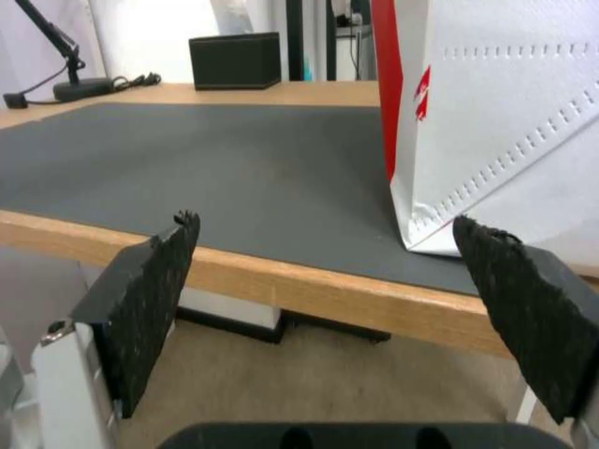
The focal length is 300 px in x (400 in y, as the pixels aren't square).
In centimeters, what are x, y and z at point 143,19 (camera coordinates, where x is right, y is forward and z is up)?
(-47.9, 92.1, 47.0)

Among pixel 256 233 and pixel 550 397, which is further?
pixel 256 233

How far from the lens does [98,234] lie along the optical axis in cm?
28.5

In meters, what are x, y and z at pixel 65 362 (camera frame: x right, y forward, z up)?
(-0.049, 0.064, -0.022)

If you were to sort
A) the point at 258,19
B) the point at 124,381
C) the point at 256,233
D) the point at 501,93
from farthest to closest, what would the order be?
the point at 258,19 → the point at 256,233 → the point at 501,93 → the point at 124,381

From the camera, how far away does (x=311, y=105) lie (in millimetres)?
587

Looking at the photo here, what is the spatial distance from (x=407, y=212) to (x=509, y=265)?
0.423 ft

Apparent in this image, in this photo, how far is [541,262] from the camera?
8.8cm

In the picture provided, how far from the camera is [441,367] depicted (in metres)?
1.075

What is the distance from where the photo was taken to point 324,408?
3.283ft

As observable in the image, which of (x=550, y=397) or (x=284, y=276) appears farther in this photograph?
(x=284, y=276)

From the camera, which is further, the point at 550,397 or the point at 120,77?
the point at 120,77

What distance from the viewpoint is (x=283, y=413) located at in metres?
0.996

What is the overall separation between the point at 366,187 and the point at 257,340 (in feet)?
3.371

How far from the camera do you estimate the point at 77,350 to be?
65 millimetres

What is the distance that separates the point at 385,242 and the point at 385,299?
0.136ft

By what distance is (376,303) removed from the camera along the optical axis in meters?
0.215

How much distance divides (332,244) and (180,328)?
1.248 meters

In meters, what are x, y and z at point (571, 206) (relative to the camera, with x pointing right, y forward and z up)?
(0.160, 0.177, 0.008)

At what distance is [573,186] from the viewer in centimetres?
17.4

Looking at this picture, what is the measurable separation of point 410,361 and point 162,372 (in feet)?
3.062

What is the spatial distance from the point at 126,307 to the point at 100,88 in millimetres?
956

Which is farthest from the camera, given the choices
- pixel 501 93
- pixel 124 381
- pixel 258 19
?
pixel 258 19
